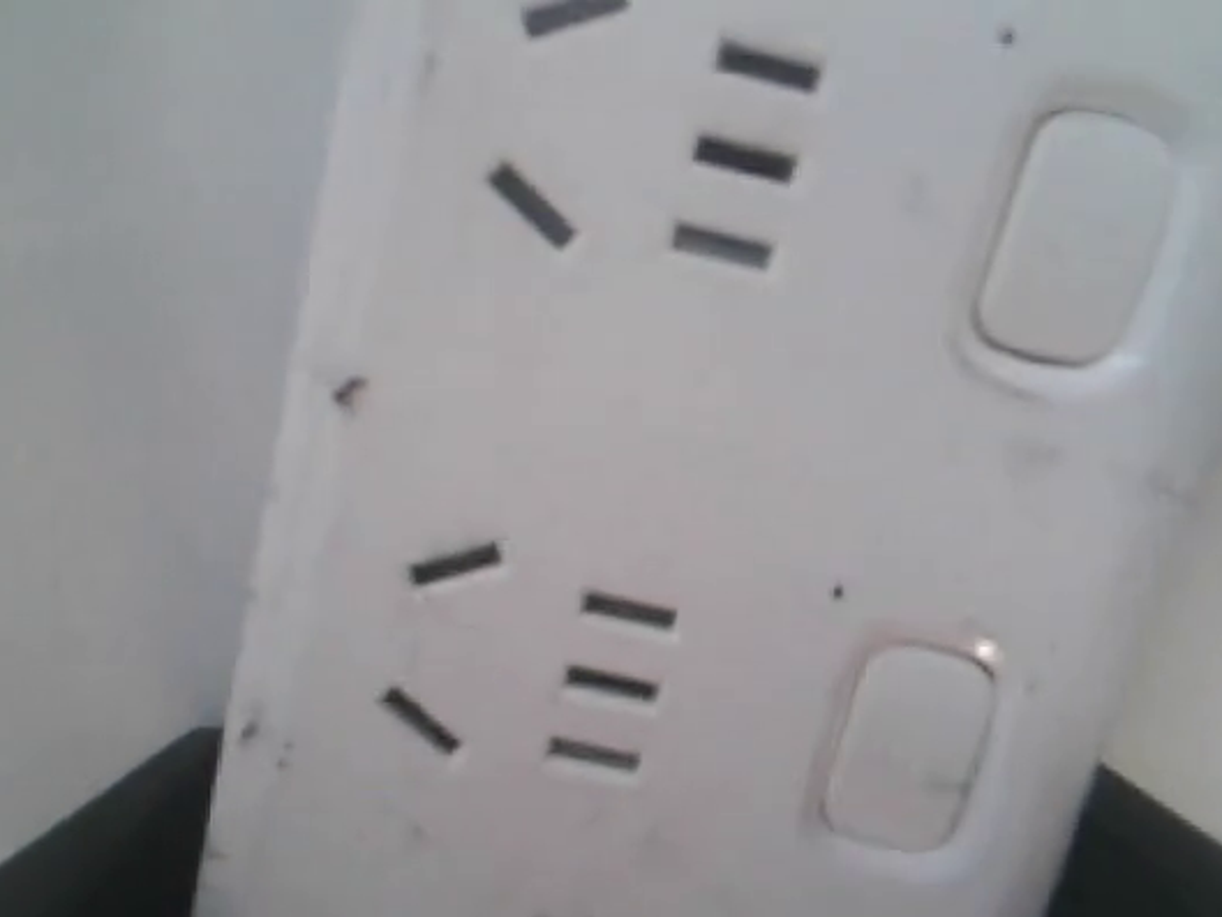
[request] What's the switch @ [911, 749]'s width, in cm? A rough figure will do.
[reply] 1 cm.
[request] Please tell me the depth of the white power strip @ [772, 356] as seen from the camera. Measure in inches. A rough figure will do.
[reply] 3 in.
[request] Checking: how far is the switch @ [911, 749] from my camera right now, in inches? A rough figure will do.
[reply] 3 in.
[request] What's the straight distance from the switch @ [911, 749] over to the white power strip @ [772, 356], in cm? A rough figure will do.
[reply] 3 cm.
